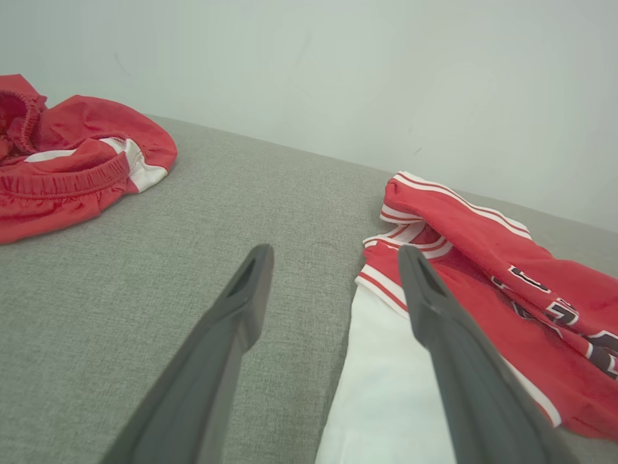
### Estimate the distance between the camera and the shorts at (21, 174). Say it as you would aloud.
twenty-two centimetres

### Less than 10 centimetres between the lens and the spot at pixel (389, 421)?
no

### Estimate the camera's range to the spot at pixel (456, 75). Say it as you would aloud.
fifty-eight centimetres

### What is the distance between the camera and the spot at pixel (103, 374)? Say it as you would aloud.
sixteen centimetres

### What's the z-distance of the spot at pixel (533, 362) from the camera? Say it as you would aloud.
twenty centimetres

